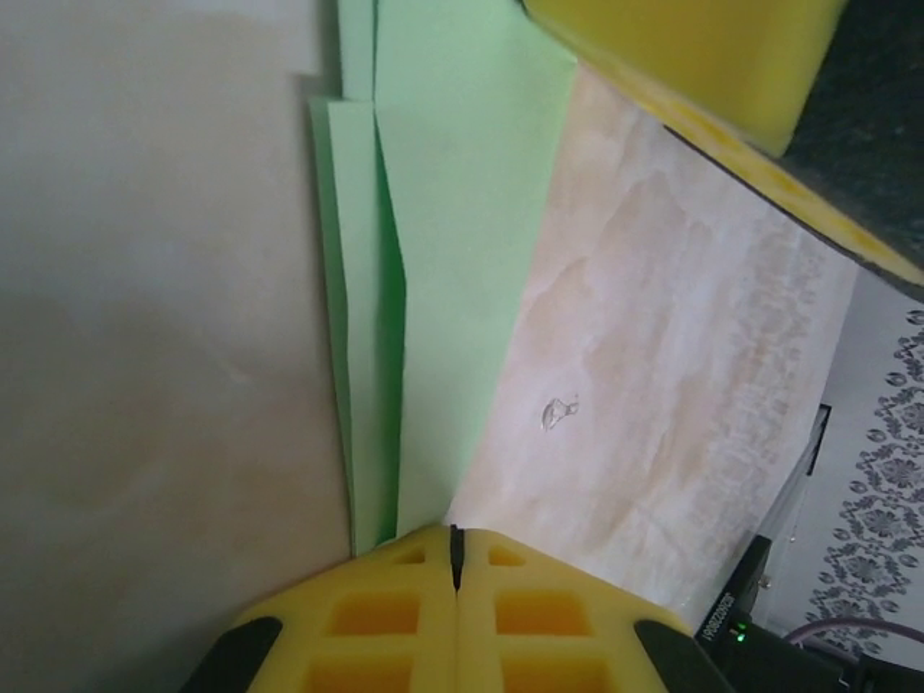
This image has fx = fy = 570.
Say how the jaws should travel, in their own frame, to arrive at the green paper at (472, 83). Right 0.002m; up 0.071m; forward 0.009m
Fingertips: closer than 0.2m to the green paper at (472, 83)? Yes
